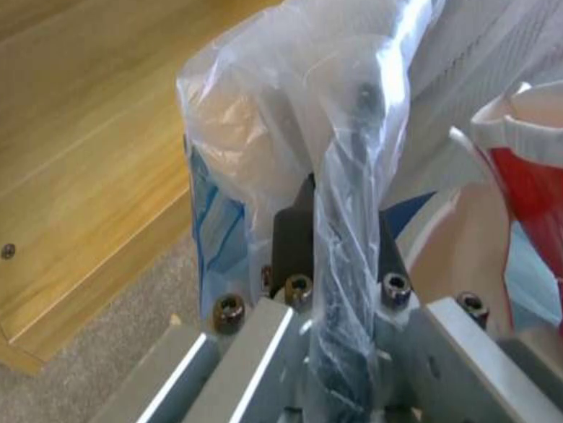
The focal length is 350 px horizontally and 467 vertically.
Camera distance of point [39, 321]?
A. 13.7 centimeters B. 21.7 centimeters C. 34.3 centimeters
C.
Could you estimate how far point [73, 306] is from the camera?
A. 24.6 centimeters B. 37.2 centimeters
B.
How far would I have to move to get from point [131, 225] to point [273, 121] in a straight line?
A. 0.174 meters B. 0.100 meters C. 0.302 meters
C.
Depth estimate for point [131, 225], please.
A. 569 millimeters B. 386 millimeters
B.
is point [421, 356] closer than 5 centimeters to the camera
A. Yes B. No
B.
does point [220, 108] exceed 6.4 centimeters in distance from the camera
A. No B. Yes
B.
